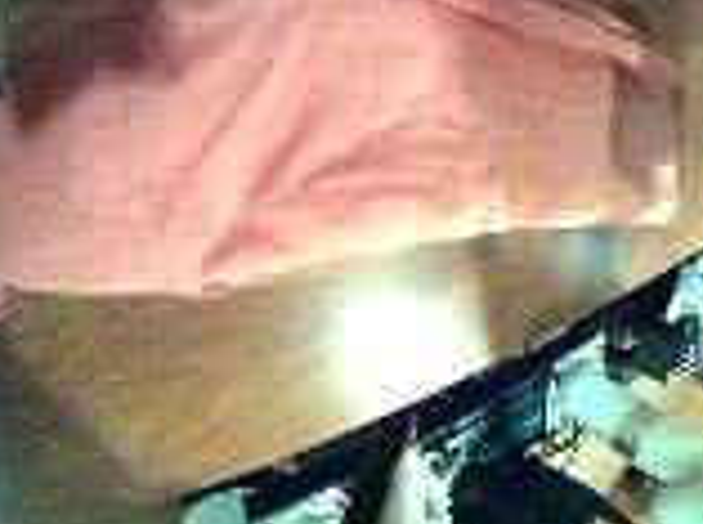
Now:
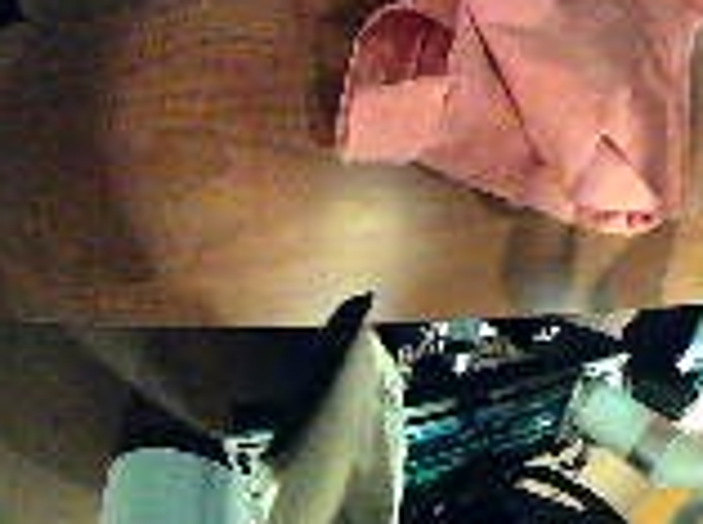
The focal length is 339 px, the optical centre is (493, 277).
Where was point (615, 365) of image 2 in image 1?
[592, 348]
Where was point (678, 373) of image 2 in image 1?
[669, 323]
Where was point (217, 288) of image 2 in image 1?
[176, 471]
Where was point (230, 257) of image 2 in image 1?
[171, 452]
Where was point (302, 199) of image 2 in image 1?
[191, 400]
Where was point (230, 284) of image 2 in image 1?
[182, 466]
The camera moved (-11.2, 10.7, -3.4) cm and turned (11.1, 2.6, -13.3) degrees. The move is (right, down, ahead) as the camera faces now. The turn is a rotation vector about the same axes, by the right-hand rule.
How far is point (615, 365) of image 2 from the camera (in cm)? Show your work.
In image 1: (592, 348)
Lens distortion: small
With the camera's turn undone = (592, 348) rotated by (-11.1, -2.6, 13.3) degrees = (554, 440)
Disparity in y = 440 - 365 = 75 px
Pixels from centre = 440 - 277 = 163 px
Depth = (focal length * move down - pixels from centre * move ahead) / disparity = (339 * 10.7 - 163 * (-3.4)) / 75 = (3627.3 - (-554.2)) / 75 = 4181.5 / 75 = 55.8 cm
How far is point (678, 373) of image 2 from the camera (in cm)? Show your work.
In image 1: (669, 323)
Lens distortion: too large to triangulate
Depth by eye: about 86.1 cm
